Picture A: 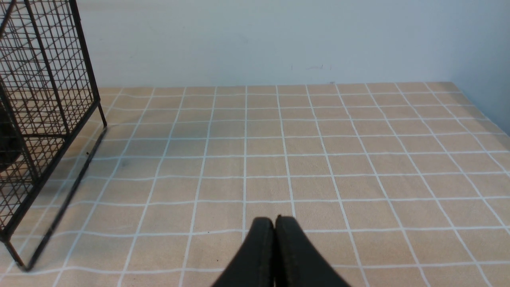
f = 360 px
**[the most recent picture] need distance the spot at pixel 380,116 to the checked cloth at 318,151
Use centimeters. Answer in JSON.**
{"value_cm": 12.8}

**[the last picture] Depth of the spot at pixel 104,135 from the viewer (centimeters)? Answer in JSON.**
{"value_cm": 47.3}

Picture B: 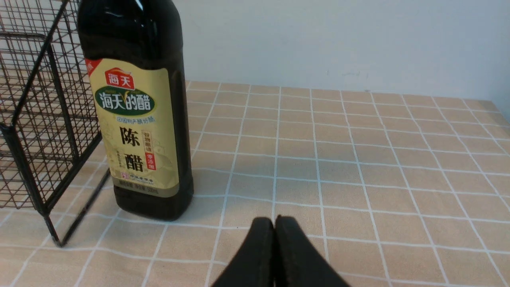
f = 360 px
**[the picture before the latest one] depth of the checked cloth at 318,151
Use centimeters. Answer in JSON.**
{"value_cm": 44.0}

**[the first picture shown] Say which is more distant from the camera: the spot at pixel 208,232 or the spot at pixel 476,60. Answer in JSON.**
{"value": "spot at pixel 476,60"}

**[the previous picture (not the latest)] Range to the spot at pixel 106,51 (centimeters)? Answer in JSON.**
{"value_cm": 55.7}

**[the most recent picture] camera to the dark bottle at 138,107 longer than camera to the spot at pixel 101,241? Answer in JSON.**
{"value": false}

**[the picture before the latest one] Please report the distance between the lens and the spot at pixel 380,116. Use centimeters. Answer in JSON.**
{"value_cm": 50.9}

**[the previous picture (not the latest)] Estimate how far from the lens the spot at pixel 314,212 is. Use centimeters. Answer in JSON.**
{"value_cm": 35.4}

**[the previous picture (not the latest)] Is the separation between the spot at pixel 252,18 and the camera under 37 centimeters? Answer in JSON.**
{"value": false}

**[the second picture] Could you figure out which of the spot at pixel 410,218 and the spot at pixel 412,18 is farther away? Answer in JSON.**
{"value": "spot at pixel 412,18"}

